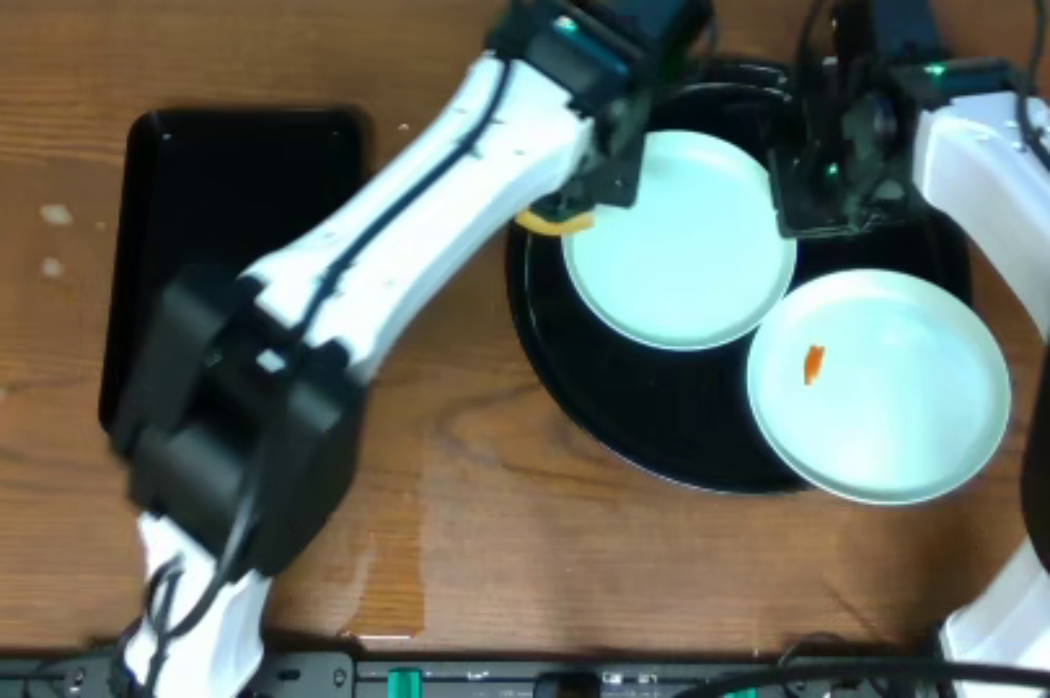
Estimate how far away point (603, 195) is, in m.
0.747
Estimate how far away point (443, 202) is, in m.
0.514
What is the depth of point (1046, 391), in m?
0.496
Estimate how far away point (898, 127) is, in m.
0.656
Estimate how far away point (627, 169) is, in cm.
74.9
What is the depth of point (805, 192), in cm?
81.9
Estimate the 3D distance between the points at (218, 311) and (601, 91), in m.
0.208
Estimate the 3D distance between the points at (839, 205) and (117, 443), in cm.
50.3
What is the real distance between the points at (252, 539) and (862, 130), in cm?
41.0
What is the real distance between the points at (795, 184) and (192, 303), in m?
0.486
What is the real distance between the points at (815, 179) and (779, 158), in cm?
2.9
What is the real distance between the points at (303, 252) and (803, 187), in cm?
44.3
